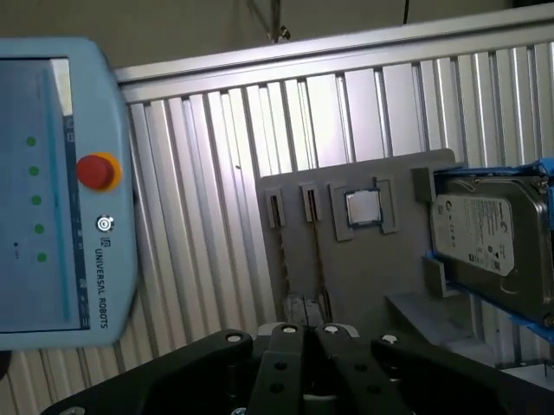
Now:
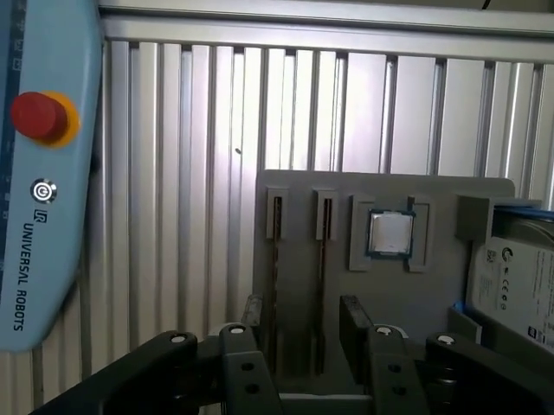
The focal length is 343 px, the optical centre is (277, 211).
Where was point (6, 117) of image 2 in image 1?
[69, 176]
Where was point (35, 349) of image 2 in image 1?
[115, 344]
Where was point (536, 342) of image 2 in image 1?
[474, 264]
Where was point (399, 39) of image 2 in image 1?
[342, 59]
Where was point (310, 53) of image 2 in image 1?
[277, 84]
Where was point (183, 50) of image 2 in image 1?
[183, 100]
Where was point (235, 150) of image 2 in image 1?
[235, 167]
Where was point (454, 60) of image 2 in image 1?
[388, 67]
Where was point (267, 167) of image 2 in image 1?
[261, 175]
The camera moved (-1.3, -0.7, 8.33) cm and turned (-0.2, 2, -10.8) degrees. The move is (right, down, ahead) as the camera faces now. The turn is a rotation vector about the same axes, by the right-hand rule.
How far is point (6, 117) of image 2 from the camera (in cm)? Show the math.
Same point in image 1: (69, 176)
Lens distortion: small
Corrected for the turn = (69, 176) rotated by (0.2, -2, 10.8) degrees = (63, 134)
Parallax in x = 63 - 6 = 57 px
Pixels from centre = 63 - 277 = -214 px
Depth = (focal length × move right - pixels from centre × move ahead) / parallax = (343 × (-1.3) - (-214) × 8.33) / 57 = (-445.9 - (-1782.62)) / 57 = 1336.72 / 57 = 23.5 cm
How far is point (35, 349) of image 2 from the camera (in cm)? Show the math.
Same point in image 1: (115, 344)
Lens distortion: small
Corrected for the turn = (115, 344) rotated by (0.2, -2, 10.8) degrees = (78, 311)
Parallax in x = 78 - 35 = 43 px
Pixels from centre = 78 - 277 = -199 px
Depth = (focal length × move right - pixels from centre × move ahead) / parallax = (343 × (-1.3) - (-199) × 8.33) / 43 = (-445.9 - (-1657.67)) / 43 = 1211.77 / 43 = 28.2 cm
